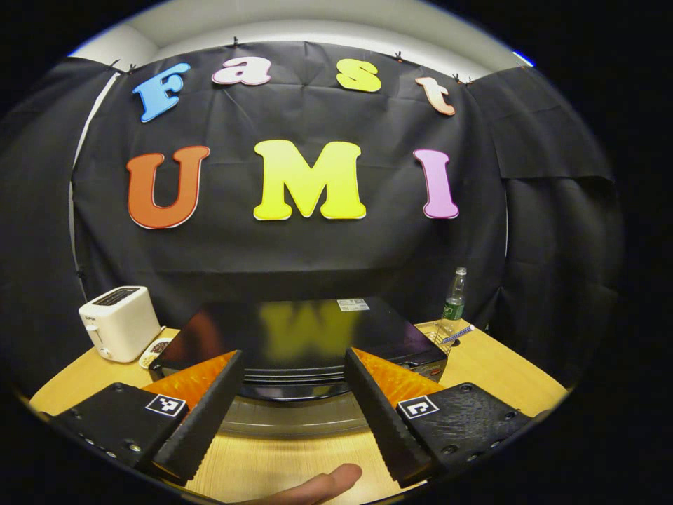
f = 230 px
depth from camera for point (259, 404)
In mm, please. 149 millimetres
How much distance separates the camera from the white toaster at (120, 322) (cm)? 26.5 centimetres
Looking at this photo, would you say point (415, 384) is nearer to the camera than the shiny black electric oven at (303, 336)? Yes
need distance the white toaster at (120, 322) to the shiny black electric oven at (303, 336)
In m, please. 0.391 metres
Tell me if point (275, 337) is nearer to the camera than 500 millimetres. Yes
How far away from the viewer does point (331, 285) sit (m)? 0.632 metres
